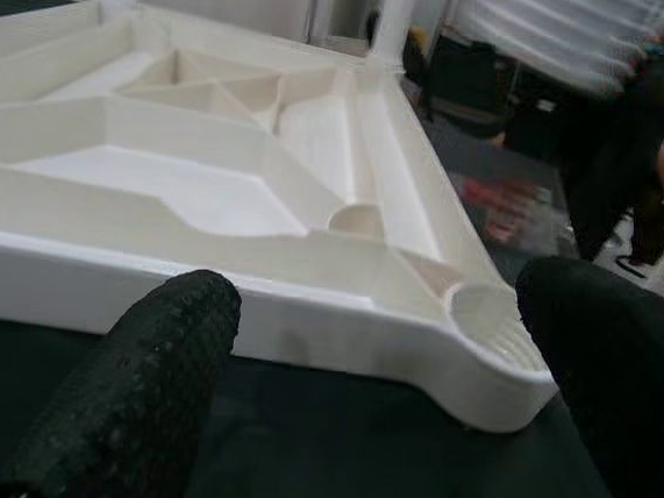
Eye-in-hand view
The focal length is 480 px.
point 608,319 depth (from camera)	7.5 cm
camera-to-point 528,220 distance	40.2 cm
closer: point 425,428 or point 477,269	Point 425,428
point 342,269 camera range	21.2 cm
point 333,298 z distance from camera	18.3 cm
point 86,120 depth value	27.6 cm
